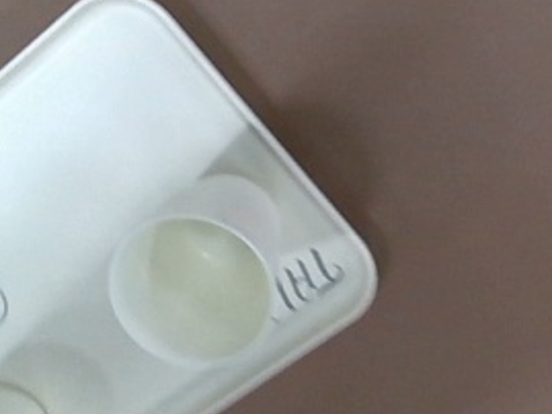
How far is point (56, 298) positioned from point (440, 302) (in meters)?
0.217

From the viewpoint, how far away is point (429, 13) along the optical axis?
0.382m

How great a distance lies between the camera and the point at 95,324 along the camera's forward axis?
0.479 m

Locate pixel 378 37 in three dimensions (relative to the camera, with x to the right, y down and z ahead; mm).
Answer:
(52, -85, 391)

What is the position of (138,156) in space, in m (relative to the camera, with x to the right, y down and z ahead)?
(-0.071, -0.027, 0.432)

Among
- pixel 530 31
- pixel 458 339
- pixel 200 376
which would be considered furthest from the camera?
pixel 200 376

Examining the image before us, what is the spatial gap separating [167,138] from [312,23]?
3.85 inches

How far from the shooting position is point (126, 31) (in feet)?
1.330

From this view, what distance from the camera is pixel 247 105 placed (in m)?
0.411

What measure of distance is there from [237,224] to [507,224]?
0.149m

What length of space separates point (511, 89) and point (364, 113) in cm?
7.7

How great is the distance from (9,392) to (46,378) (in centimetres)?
2.4

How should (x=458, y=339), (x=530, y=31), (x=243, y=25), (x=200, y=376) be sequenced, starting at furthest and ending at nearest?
(x=200, y=376) → (x=458, y=339) → (x=243, y=25) → (x=530, y=31)

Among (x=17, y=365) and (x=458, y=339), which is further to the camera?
(x=17, y=365)

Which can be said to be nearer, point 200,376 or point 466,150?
point 466,150

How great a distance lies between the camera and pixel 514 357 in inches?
17.64

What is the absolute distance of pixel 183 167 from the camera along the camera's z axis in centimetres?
43.0

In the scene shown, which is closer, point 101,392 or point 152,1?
point 152,1

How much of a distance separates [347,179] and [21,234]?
18.4 centimetres

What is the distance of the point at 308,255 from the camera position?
0.437 m

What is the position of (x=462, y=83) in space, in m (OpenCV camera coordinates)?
(0.095, -0.063, 0.392)

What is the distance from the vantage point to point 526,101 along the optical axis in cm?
39.0

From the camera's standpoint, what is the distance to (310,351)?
0.468 meters
